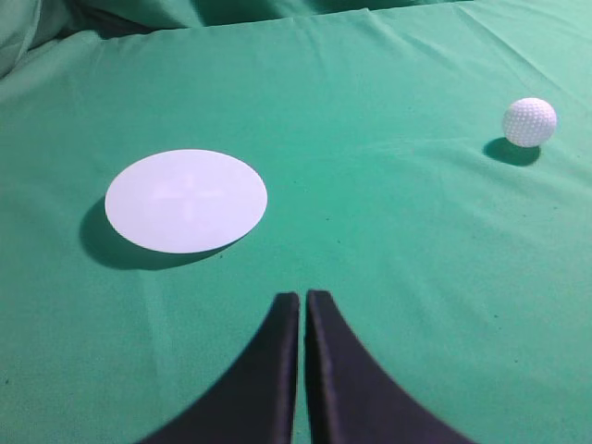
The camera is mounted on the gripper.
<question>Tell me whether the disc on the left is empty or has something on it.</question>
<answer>It is empty, with nothing on it.</answer>
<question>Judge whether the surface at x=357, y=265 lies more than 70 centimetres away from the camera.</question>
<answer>No.</answer>
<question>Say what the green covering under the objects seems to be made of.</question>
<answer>It seems to be made of fabric.</answer>
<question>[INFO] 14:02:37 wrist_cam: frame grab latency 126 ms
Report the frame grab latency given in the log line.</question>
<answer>126 ms</answer>
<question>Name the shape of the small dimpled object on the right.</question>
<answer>Round, like a sphere.</answer>
